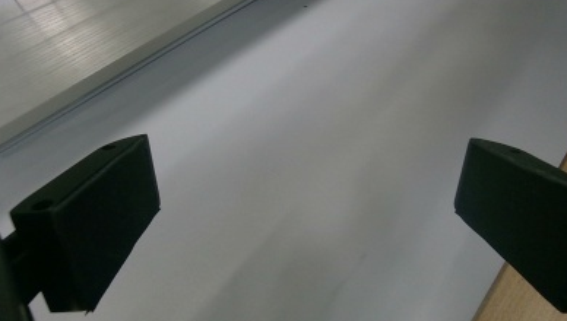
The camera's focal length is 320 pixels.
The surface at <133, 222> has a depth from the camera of 83 mm.
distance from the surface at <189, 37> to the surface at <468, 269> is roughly 229 mm
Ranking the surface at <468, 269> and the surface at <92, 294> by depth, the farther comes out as the surface at <468, 269>.
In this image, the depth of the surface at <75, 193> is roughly 65 mm.
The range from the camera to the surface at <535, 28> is 222 mm.
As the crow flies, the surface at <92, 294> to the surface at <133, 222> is 19 mm.
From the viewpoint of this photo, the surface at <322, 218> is 149 mm away.
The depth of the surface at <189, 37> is 238 mm.
